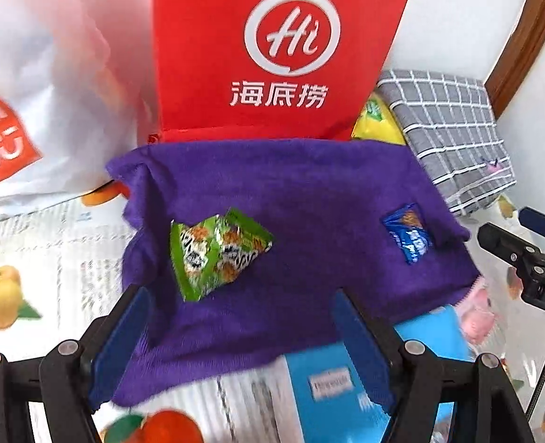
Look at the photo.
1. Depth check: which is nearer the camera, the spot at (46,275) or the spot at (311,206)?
spot at (46,275)
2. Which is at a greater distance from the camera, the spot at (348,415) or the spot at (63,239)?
spot at (63,239)
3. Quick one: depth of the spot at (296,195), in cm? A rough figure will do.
30
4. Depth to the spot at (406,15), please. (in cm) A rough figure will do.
31
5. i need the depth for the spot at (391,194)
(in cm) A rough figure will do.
33
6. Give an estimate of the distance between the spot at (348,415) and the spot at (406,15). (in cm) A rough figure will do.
48
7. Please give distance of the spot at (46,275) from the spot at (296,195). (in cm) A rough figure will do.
26
